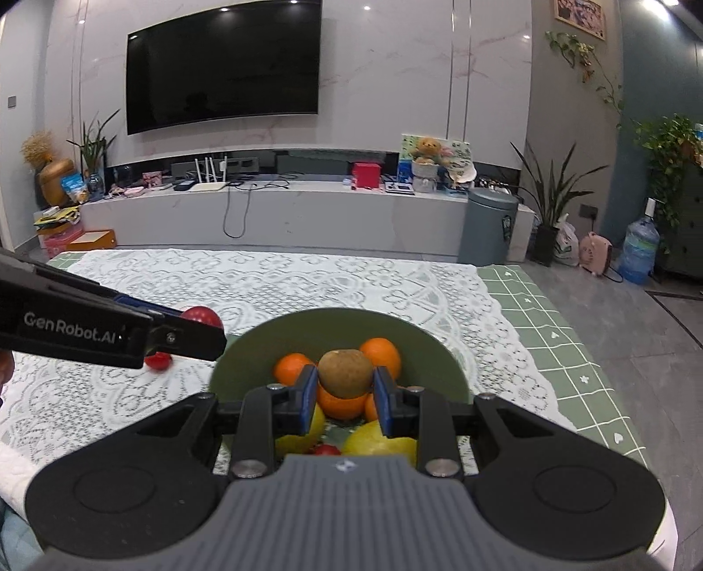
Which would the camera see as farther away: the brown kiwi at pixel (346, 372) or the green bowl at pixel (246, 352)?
green bowl
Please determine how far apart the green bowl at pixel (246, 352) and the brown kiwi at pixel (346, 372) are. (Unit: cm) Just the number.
16.3
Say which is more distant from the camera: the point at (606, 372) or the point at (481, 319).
point at (606, 372)
